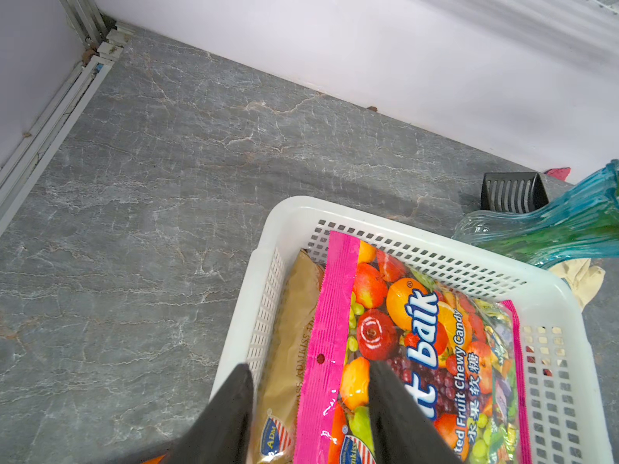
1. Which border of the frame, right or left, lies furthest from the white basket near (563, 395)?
Left.
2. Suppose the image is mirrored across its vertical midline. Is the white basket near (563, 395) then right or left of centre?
Left.
